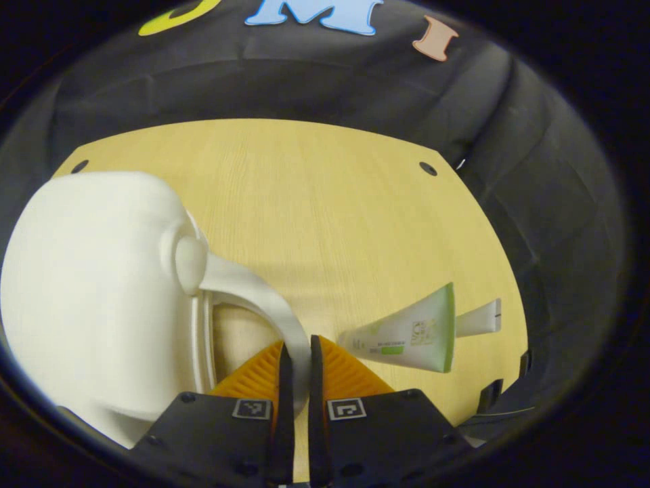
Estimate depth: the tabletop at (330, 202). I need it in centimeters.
approx. 36 cm

